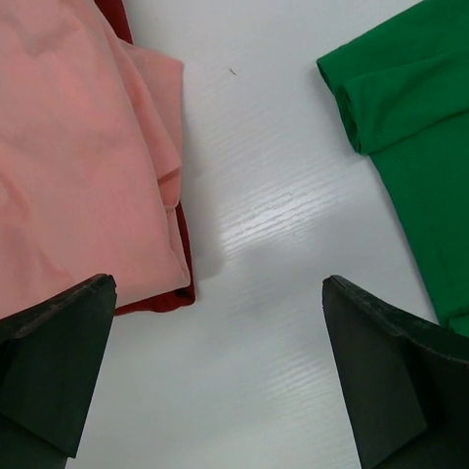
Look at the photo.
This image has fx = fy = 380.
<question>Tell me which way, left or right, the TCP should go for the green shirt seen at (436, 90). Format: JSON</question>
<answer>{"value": "right"}</answer>
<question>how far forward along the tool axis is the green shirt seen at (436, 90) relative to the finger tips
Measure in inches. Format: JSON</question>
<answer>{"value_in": 5.1}</answer>
